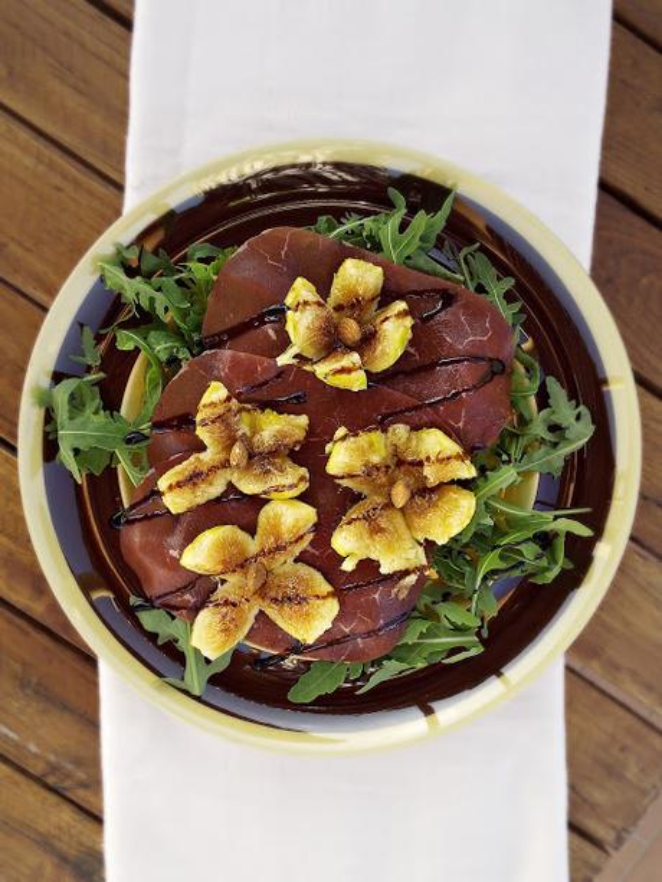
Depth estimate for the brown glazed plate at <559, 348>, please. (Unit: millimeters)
roughly 611mm
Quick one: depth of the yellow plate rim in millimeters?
roughly 613mm
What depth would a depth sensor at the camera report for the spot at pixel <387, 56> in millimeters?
roughly 645mm
